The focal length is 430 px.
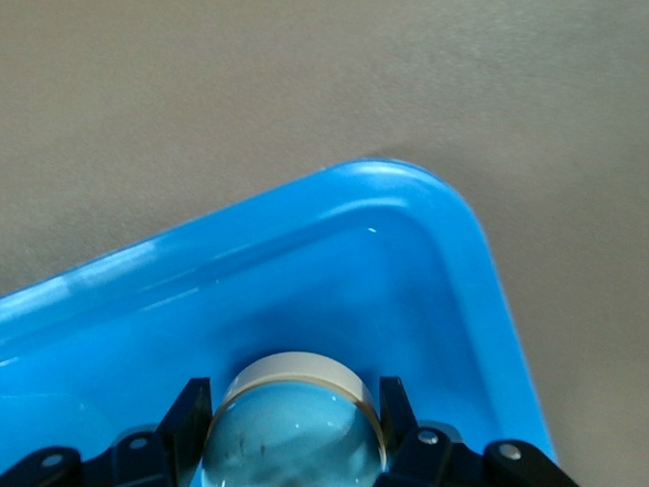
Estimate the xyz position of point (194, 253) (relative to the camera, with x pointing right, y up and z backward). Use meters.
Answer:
(-0.039, -0.003, -0.129)

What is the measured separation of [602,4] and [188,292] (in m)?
0.180

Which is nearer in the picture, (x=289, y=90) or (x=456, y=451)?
(x=456, y=451)

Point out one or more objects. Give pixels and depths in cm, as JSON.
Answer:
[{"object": "light-blue dome bell", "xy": [293, 431], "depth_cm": 12.2}, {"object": "blue tray", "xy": [408, 183], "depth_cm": 12.5}]

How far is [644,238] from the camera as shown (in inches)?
6.33

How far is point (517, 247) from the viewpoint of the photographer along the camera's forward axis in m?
0.161

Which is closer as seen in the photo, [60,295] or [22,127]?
[60,295]

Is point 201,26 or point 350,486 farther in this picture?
point 201,26

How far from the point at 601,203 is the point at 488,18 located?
0.079 m

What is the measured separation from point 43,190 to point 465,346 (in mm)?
160

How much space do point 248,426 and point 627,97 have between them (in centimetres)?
17.1

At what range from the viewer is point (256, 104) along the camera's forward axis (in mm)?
151

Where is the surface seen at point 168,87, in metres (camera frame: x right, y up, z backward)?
(-0.056, 0.055, -0.150)

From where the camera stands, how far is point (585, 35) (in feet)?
0.486

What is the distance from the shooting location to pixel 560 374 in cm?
17.0

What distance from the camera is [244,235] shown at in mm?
128

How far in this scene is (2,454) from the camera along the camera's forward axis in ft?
0.564

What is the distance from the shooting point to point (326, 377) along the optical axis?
13.5 centimetres
